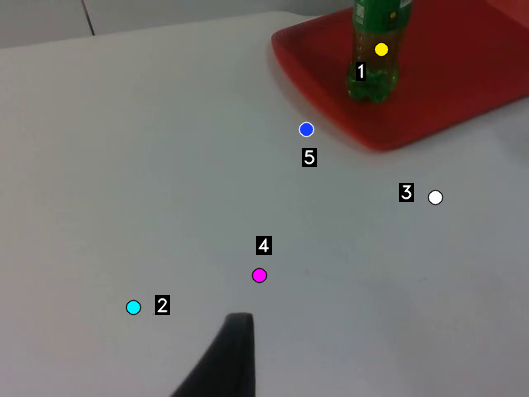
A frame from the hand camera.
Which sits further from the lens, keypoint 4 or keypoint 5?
Keypoint 5

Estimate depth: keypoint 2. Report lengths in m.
Around 0.448 meters

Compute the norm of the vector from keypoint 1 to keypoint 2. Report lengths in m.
Around 0.370 meters

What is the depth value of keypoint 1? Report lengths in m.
Around 0.554 meters

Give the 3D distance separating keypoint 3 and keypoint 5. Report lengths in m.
Around 0.166 meters

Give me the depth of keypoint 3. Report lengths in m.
Around 0.518 meters

